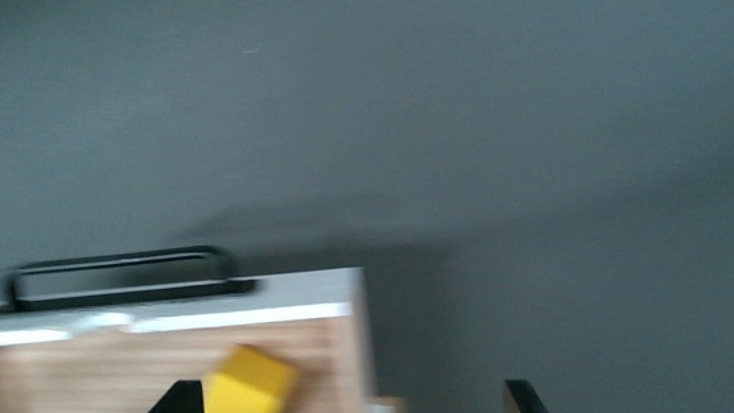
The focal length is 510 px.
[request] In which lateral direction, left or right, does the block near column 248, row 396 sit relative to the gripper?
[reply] Looks like left.
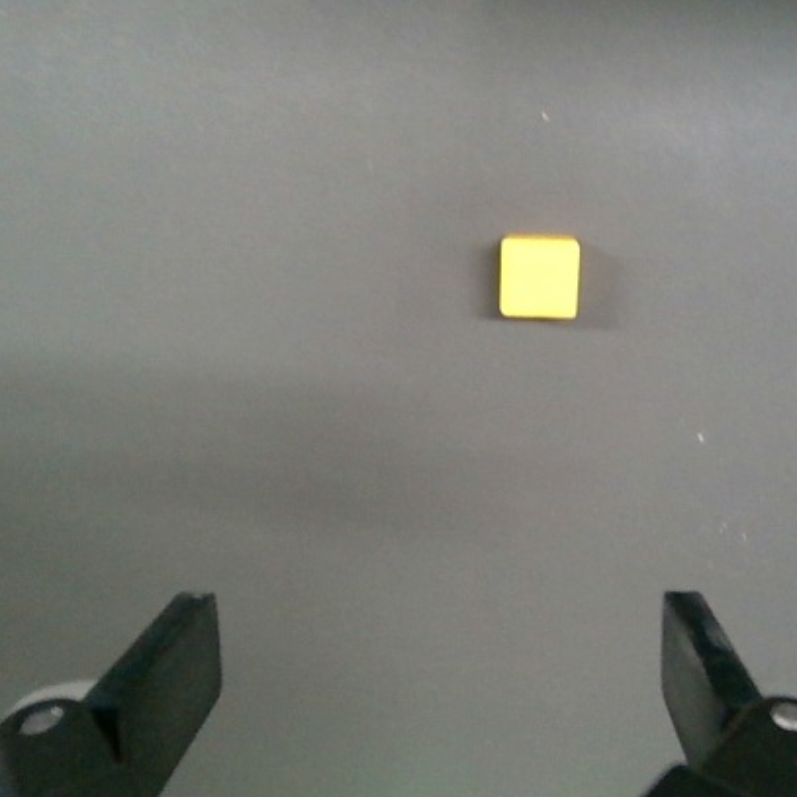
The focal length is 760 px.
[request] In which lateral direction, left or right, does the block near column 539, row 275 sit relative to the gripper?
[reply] Looks like right.
